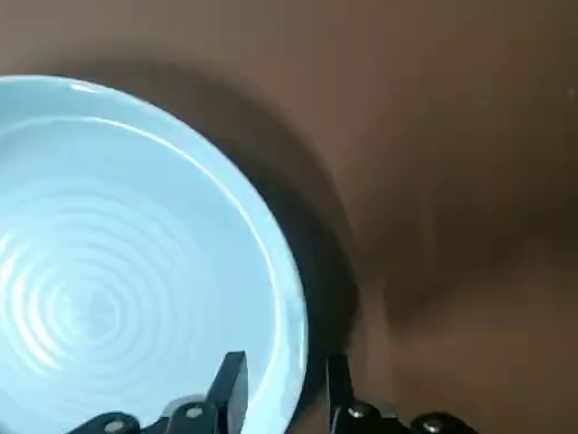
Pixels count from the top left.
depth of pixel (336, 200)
Close to 166 millimeters.
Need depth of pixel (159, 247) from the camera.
It's about 174 millimeters away.
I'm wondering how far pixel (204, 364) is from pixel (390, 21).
~151 millimeters
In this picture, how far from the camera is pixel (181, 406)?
109 millimeters from the camera.
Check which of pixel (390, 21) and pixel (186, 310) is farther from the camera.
Pixel (186, 310) is further away.
